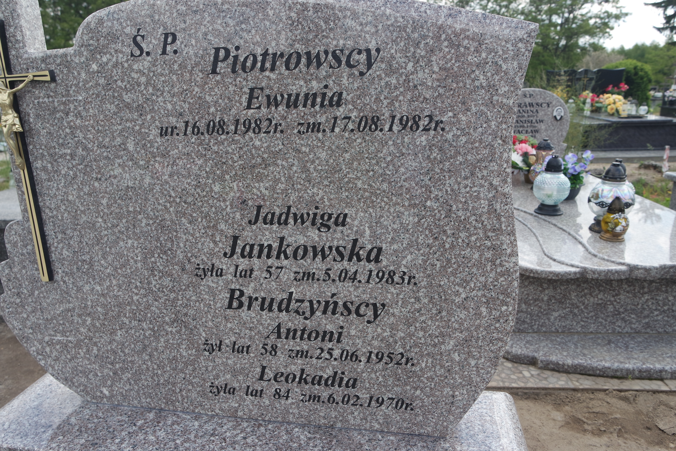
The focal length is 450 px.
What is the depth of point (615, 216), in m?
1.901
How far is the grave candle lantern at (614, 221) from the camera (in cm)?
195.5
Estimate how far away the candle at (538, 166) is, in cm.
278.1
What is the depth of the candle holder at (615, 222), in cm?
195.5
